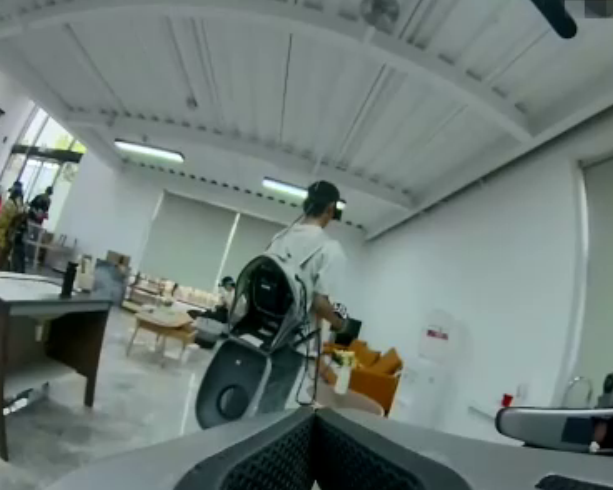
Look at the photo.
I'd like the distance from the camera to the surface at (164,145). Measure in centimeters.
354.5 cm
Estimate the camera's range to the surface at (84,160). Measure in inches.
157.6 in
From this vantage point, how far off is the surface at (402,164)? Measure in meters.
2.816 m
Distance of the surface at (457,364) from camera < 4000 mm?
Yes
